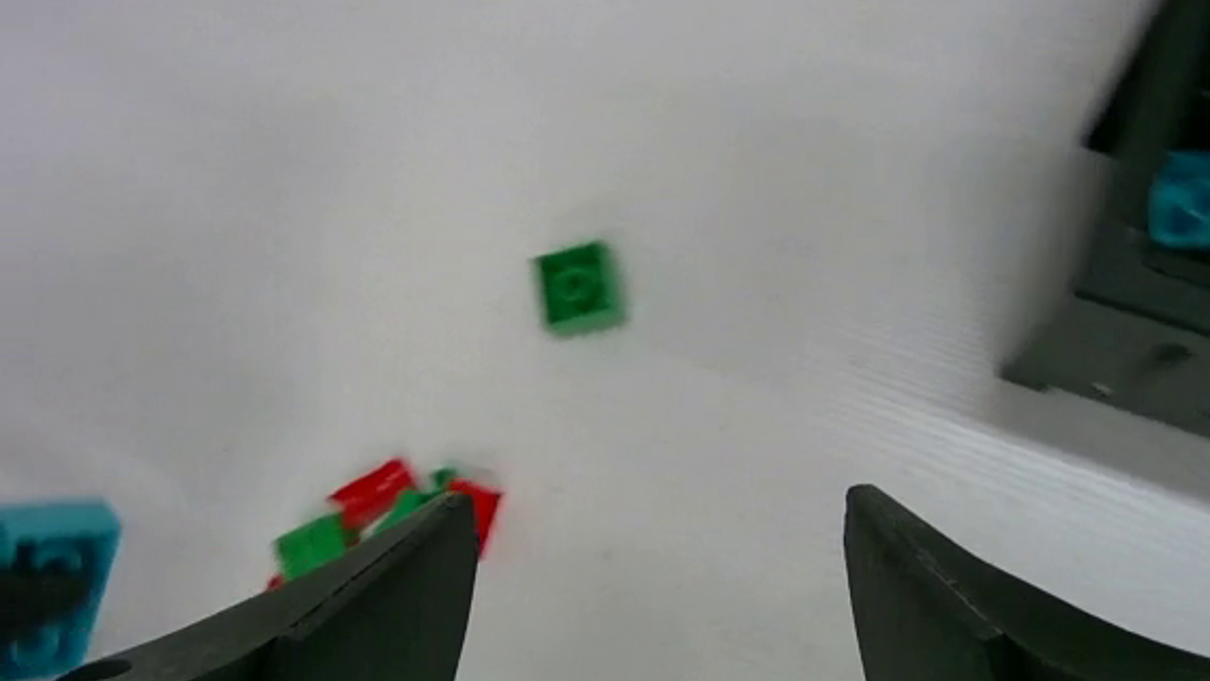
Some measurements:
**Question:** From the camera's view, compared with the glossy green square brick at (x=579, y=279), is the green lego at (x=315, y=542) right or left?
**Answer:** left

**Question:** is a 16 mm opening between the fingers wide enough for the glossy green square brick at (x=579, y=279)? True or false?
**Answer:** False

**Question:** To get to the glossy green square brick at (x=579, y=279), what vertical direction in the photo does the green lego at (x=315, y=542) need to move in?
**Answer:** up

